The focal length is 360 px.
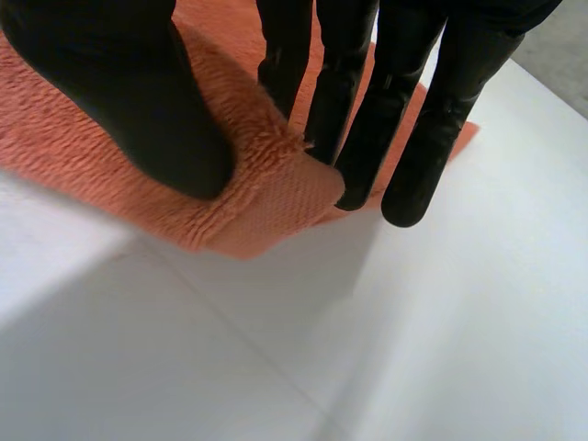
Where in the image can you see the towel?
(276,197)

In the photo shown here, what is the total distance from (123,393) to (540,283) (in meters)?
0.243

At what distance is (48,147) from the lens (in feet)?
0.433

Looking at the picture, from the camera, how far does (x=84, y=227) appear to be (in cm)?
13.6

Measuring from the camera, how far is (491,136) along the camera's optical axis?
31.6 cm

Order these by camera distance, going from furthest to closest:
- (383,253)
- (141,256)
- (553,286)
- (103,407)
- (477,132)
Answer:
(477,132)
(553,286)
(383,253)
(141,256)
(103,407)

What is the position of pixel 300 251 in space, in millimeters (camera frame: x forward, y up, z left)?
(169, -16, -5)

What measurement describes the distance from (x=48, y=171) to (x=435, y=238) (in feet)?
0.635

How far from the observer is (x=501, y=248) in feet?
0.757

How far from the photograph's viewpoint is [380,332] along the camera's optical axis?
0.164m

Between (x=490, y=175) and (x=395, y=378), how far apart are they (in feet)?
0.620

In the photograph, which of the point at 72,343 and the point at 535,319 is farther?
the point at 535,319

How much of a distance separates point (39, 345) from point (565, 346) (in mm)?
260

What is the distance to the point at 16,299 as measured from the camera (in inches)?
4.60

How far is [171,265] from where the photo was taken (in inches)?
5.56

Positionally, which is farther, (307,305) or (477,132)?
(477,132)

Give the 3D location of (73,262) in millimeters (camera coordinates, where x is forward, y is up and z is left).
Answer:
(128, -16, 78)

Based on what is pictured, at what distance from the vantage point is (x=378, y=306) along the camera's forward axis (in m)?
0.171
